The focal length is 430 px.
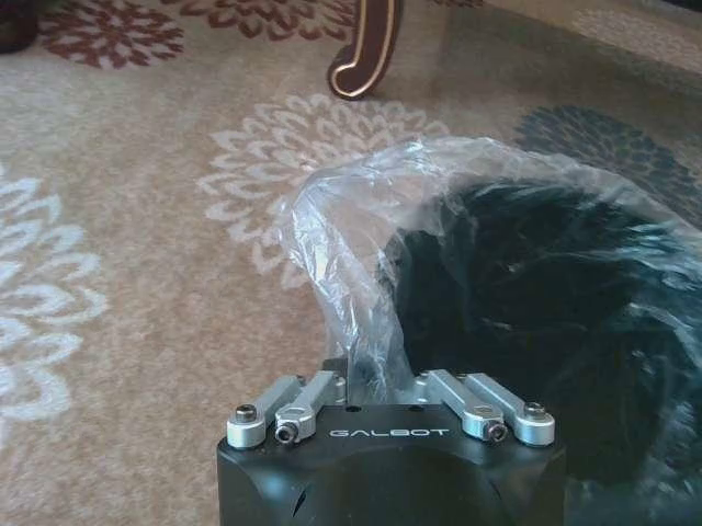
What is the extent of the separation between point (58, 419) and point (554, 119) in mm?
927

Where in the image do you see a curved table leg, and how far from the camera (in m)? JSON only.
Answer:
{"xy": [368, 49], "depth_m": 0.689}

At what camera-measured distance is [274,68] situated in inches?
30.20

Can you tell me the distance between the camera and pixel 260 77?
74.2 cm

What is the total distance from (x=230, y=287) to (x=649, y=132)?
0.937 meters

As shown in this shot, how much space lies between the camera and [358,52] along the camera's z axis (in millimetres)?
697

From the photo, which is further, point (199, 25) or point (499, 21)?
point (499, 21)

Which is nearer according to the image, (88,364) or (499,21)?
(88,364)

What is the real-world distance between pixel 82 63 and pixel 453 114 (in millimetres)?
623

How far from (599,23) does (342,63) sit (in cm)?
98.4

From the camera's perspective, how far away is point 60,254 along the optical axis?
0.468 metres

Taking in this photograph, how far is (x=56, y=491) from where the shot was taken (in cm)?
34.5

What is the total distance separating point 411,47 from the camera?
0.919 m

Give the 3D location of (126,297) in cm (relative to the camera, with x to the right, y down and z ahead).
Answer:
(-23.9, 3.0, 45.4)

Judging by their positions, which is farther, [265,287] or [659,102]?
[659,102]

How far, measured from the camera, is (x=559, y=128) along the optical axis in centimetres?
84.5

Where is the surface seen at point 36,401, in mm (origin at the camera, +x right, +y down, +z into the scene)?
(-280, 118, 380)

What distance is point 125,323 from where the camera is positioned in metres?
0.437
